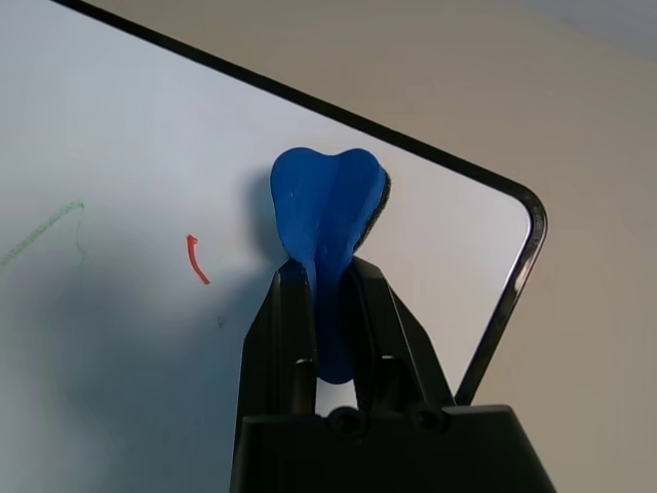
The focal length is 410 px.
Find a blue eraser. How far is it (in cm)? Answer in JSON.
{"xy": [326, 221], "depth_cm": 13.5}
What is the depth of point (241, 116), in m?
0.202
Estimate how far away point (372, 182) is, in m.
0.132
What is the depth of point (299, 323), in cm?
9.6
